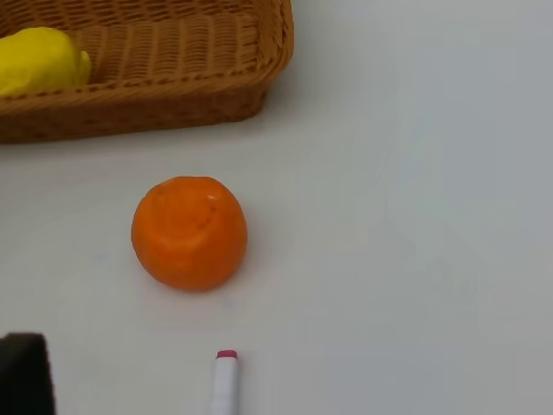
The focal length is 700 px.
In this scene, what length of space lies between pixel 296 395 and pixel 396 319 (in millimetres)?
77

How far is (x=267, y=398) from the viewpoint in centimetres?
40.5

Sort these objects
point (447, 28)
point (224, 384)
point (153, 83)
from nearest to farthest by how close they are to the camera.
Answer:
1. point (224, 384)
2. point (153, 83)
3. point (447, 28)

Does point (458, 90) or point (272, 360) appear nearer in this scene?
point (272, 360)

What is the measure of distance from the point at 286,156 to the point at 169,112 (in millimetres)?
96

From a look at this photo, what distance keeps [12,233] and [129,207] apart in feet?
0.278

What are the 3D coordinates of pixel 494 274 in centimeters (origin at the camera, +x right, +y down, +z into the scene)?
(13.6, 4.2, 43.8)

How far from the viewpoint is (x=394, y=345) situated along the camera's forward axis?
0.415 meters

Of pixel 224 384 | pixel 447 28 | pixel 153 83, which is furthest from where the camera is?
pixel 447 28

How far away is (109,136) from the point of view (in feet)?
1.859

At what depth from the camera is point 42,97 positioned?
49.6 centimetres

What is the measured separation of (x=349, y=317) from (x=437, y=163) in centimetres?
14.2

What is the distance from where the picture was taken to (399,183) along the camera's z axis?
496 millimetres

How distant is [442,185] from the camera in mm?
489

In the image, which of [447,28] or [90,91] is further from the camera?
[447,28]

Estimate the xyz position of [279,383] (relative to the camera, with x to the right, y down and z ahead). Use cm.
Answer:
(0.2, 10.1, 41.0)

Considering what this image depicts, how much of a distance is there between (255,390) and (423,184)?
18.7cm

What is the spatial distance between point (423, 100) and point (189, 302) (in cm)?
24.4

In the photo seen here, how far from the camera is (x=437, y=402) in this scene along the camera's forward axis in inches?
15.36

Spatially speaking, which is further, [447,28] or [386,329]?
[447,28]

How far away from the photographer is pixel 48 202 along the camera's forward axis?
527 mm

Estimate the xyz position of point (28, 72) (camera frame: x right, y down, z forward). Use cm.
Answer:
(-19.0, -10.3, 54.1)

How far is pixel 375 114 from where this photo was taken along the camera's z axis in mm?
545
